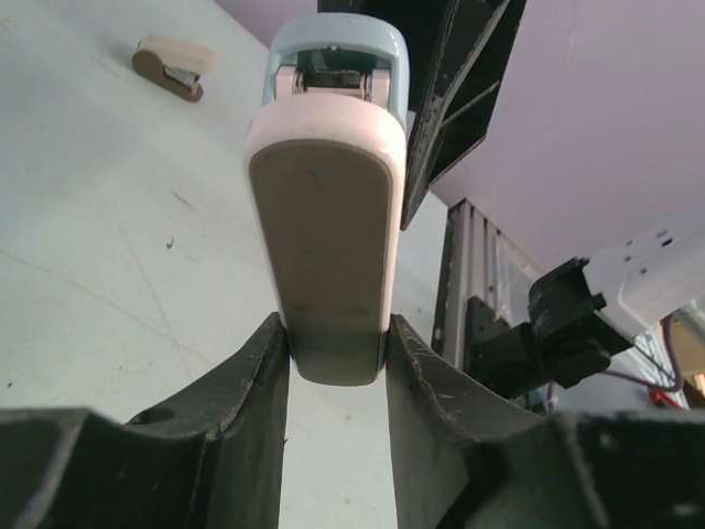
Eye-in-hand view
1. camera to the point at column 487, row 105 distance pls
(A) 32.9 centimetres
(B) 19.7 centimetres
(B) 19.7 centimetres
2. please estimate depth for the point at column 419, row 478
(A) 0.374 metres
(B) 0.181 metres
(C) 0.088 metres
(C) 0.088 metres
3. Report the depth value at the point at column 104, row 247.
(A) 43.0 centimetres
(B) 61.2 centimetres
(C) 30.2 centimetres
(C) 30.2 centimetres
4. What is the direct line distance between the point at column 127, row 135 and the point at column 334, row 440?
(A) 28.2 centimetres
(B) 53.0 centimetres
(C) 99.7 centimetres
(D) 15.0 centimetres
(A) 28.2 centimetres
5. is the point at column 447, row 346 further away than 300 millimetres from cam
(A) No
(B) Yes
(B) Yes
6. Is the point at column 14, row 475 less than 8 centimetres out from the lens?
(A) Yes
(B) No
(A) Yes
